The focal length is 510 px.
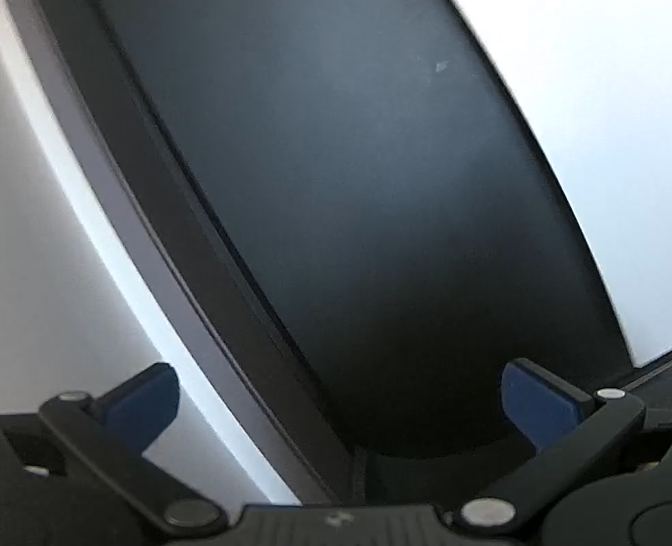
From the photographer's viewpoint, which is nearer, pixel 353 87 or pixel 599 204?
pixel 599 204

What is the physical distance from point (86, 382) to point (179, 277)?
0.28m

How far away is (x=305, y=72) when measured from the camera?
2.864ft

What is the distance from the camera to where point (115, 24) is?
0.94m

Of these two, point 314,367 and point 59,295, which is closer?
point 59,295

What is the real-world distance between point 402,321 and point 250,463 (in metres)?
0.40

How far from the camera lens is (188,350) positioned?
0.88 meters

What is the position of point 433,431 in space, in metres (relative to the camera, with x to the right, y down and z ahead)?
(0.207, 0.340, 1.044)

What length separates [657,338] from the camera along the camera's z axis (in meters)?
0.65

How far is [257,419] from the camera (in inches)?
36.43

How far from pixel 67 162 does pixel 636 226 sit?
2.993ft

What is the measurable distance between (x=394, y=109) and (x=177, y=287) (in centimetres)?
50.5

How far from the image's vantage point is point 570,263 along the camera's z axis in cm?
85.2

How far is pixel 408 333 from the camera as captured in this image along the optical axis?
3.230ft

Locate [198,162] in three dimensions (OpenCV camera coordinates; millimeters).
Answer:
(-278, -221, 989)

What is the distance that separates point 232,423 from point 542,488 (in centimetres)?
89.6

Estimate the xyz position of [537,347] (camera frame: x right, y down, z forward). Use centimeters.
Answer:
(38.3, 14.5, 91.8)

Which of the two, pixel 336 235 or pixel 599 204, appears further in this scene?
pixel 336 235

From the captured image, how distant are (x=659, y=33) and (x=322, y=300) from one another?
76.1cm

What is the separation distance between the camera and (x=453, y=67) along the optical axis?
802 millimetres

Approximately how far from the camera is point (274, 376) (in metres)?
1.01
